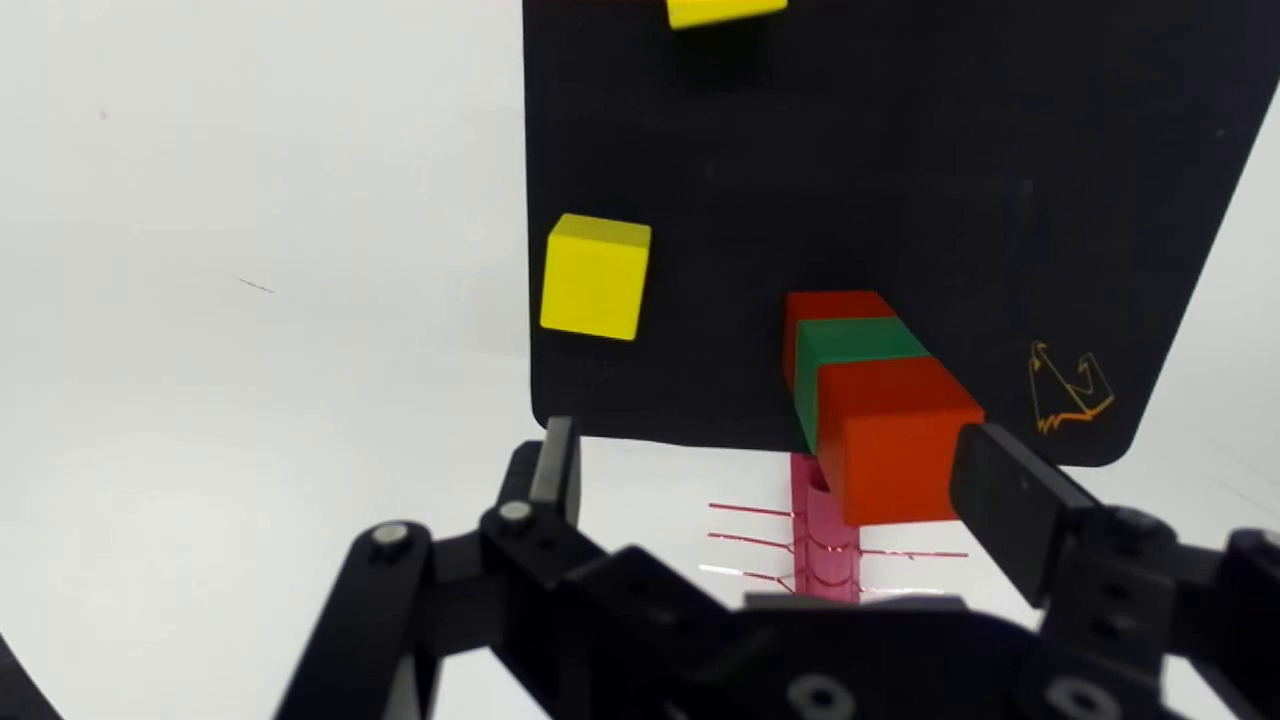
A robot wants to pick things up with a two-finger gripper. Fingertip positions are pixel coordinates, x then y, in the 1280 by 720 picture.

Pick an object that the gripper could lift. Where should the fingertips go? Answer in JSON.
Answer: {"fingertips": [[533, 260], [664, 280]]}

